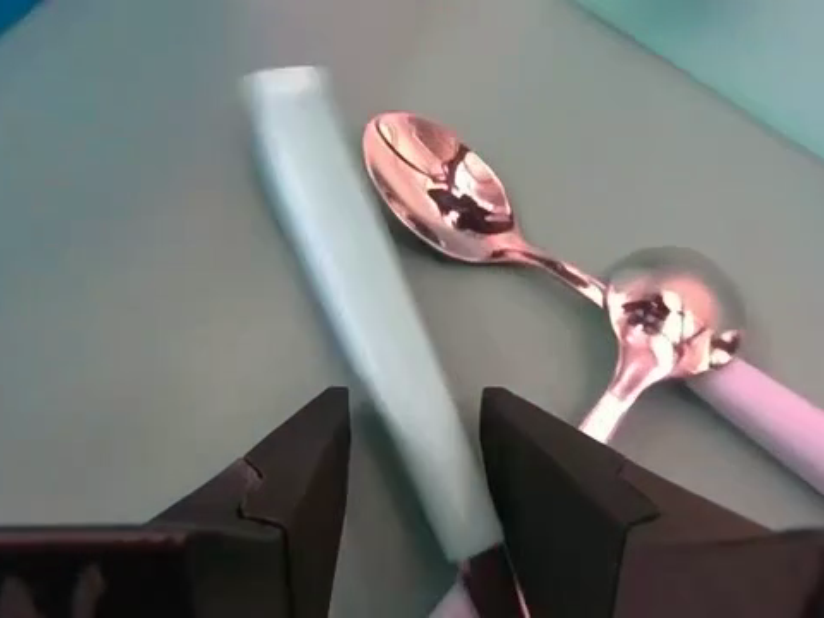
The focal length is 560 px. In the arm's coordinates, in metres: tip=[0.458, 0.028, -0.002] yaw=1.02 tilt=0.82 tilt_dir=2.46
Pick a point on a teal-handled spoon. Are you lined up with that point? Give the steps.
Teal-handled spoon: pixel (345, 294)
Where the gripper would land if it went straight down: (416, 410)
Gap right in the image ≈ -0.015 m
Gap up in the image ≈ 0.021 m
Image right, in the arm's axes = (cos(yaw), sin(yaw)) = (cos(1.02), sin(1.02)) = (0.523, 0.852)
Image up, in the arm's axes = (-sin(yaw), cos(yaw)) = (-0.852, 0.523)
Move = gap right · image right + gap up · image up = -0.015 · (0.523, 0.852) + 0.021 · (-0.852, 0.523) = (-0.026, -0.002) m
New position = tip + move = (0.458, 0.028) + (-0.026, -0.002) = (0.432, 0.026) m
Distance to move = √((-0.026)² + (-0.002)²) = 0.026 m
Lined up (within 0.02 m)? 0.026 ≥ 0.02, so no
